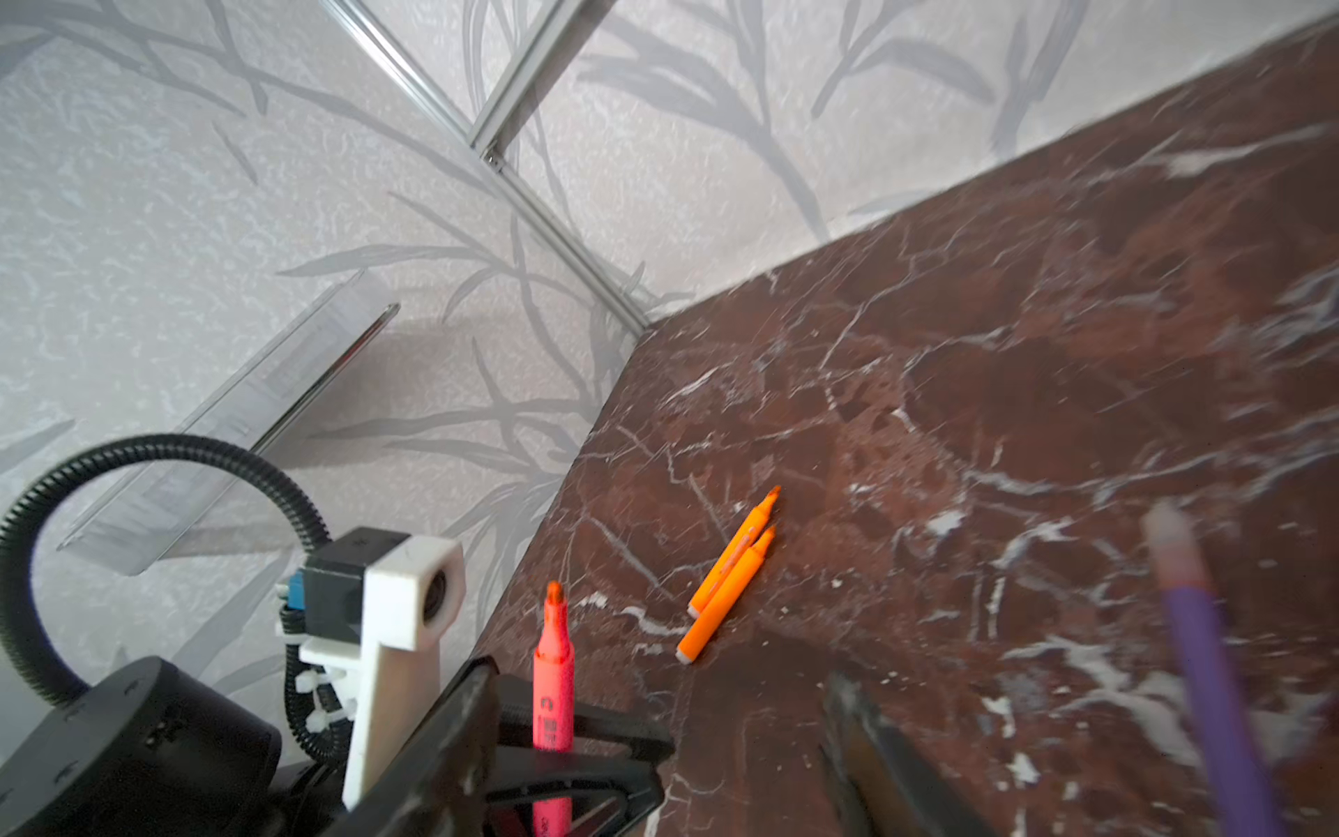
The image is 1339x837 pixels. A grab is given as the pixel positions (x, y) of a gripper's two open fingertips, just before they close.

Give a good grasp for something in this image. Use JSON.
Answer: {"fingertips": [[711, 555], [766, 601]]}

